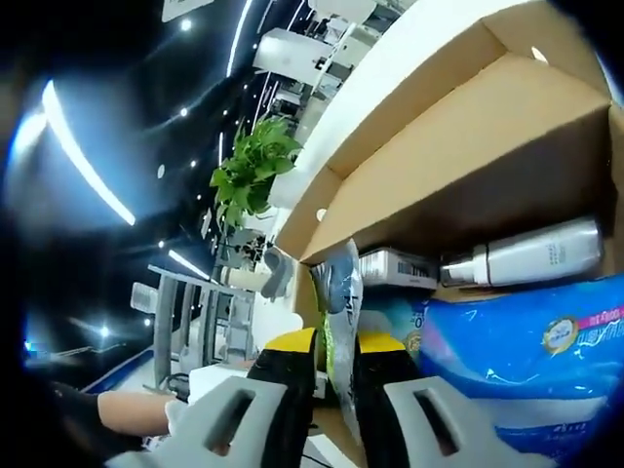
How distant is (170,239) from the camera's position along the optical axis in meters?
3.232

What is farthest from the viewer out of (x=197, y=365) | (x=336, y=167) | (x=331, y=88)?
(x=331, y=88)

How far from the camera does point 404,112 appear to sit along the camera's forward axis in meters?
0.182

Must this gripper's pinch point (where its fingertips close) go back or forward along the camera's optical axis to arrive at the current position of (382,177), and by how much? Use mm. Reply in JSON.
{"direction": "forward", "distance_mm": 31}

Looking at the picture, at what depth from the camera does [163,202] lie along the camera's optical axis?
2766 millimetres

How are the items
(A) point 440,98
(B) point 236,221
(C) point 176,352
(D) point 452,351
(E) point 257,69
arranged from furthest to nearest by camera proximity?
(E) point 257,69 → (C) point 176,352 → (B) point 236,221 → (A) point 440,98 → (D) point 452,351

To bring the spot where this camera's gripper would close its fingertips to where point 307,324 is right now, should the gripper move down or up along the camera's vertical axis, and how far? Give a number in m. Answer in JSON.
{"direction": "down", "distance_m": 0.043}

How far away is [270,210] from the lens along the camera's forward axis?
4.349 ft

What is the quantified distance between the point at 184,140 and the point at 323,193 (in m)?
4.132

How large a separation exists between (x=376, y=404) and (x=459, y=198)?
0.092 meters

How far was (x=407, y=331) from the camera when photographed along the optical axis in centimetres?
12.0

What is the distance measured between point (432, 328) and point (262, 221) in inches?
54.58

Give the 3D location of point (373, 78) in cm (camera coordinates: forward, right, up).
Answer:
(42.1, 12.2, 43.1)

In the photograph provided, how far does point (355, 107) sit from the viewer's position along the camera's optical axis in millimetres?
488

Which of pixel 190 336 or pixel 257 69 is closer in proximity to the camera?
pixel 190 336

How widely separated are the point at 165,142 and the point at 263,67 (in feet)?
11.034

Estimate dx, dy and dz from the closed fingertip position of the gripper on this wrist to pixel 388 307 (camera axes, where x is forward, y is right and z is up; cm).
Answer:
(1.5, 3.3, 0.4)

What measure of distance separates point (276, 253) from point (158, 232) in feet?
11.837

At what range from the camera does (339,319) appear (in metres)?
0.103

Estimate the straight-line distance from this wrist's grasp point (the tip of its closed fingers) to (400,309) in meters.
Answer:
0.040

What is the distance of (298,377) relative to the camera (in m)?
0.067

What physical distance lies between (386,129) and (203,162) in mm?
4924

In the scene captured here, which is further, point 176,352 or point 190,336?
point 190,336

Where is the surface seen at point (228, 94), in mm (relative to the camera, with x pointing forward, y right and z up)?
(3619, -2417, 3484)

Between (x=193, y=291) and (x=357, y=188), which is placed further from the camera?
(x=193, y=291)

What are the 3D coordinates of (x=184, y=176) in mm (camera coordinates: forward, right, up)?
(3273, -2907, 1236)

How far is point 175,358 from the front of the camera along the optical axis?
1951mm
